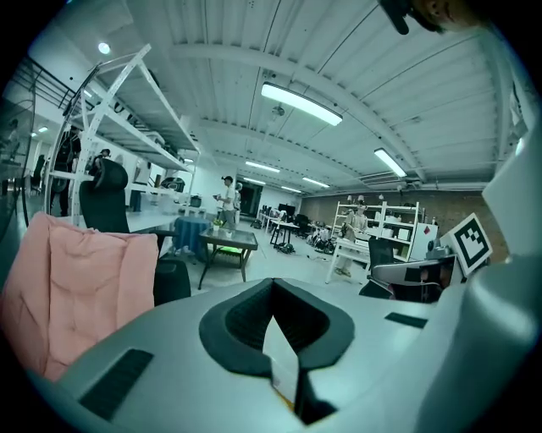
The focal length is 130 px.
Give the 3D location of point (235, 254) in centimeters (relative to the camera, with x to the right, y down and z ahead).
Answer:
(-52.4, 55.4, 173.7)

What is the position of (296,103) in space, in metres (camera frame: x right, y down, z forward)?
(0.332, -1.488, 1.353)

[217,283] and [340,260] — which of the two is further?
[340,260]

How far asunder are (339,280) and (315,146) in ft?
10.493

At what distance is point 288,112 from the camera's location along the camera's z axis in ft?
6.633

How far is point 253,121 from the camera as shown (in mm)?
2486

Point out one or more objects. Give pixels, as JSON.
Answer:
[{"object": "pink cushion", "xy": [77, 288]}]

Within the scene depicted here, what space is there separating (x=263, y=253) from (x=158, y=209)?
2361 millimetres

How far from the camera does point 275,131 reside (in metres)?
2.746

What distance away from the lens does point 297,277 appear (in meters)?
2.092

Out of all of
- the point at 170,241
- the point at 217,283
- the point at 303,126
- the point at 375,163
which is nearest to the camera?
the point at 217,283

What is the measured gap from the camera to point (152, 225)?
1160 millimetres

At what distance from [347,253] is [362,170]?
289.9 centimetres

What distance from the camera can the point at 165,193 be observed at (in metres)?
1.328

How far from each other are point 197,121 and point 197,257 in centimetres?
312.0

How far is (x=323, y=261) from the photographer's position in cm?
318.2

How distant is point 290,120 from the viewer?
2.235m

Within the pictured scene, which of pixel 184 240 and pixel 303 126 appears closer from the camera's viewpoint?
pixel 184 240
